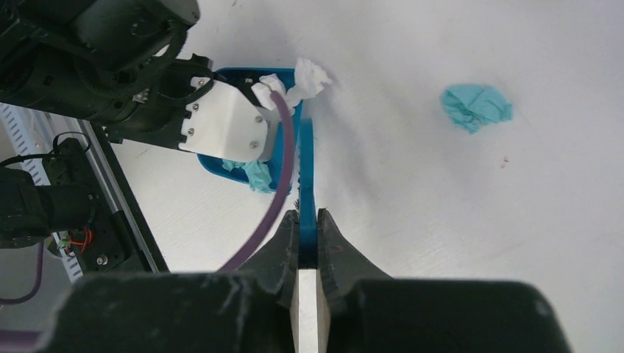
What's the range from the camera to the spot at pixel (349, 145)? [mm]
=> 351 millimetres.
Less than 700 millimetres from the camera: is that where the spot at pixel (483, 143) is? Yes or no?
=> Yes.
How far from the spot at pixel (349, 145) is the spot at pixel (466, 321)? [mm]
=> 325 millimetres.
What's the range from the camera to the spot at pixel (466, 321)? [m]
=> 0.031 metres.
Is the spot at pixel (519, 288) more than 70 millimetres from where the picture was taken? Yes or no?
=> No.
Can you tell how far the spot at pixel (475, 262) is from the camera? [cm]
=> 31.5 centimetres.
